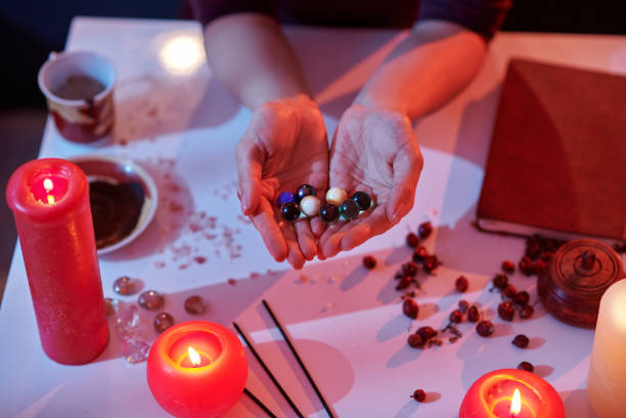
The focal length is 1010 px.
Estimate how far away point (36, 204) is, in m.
0.828
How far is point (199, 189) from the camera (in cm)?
108.7
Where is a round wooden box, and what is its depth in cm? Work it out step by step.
Pixel: (579, 281)
Endpoints: (554, 316), (604, 244)
Apparent span = √((604 − 554)² + (316 − 244)²) = 88 px
Real span ≈ 8.3 cm
Distance = focal length × real span / apparent span = 1010 × 8.3 / 88 = 95.3 cm
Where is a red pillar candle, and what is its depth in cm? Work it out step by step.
Pixel: (59, 257)
Endpoints: (43, 159), (78, 364)
Apparent span = √((78 − 43)² + (364 − 159)²) = 208 px
Real span ≈ 17.7 cm
Distance = focal length × real span / apparent span = 1010 × 17.7 / 208 = 85.9 cm
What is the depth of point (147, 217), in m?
1.034
